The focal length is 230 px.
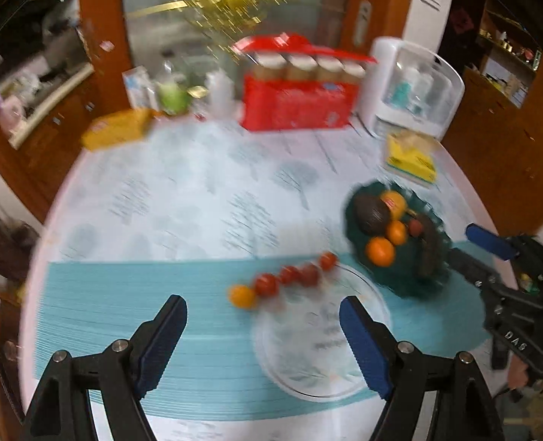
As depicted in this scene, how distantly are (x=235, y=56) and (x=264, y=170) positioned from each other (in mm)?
374

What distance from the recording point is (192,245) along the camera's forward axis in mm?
334

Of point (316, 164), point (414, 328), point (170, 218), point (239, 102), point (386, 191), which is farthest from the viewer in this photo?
point (239, 102)

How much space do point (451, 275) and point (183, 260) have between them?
0.478m

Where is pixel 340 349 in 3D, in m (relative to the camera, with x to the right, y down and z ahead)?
(0.093, 0.168, 0.264)

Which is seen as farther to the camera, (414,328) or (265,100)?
(265,100)

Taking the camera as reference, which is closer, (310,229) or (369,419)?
(369,419)

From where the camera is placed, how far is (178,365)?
23.4 centimetres

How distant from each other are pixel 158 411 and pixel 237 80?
2.239 feet

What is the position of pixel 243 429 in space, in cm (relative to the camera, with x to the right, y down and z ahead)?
(-3.0, 24.9, 19.4)

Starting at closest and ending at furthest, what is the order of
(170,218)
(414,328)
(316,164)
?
(414,328)
(170,218)
(316,164)

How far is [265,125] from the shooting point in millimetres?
495

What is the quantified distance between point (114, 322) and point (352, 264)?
36.5 cm

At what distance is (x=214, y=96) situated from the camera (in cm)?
49.6

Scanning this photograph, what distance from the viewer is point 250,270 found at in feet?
1.050

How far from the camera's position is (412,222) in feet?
1.186

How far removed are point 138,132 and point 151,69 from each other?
21.5cm

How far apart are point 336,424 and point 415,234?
0.330 metres

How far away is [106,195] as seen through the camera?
378 millimetres

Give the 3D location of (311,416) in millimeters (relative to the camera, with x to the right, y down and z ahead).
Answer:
(54, 239, 210)

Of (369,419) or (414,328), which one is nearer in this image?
(369,419)

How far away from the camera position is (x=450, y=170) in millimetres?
540

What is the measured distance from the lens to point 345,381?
0.782ft
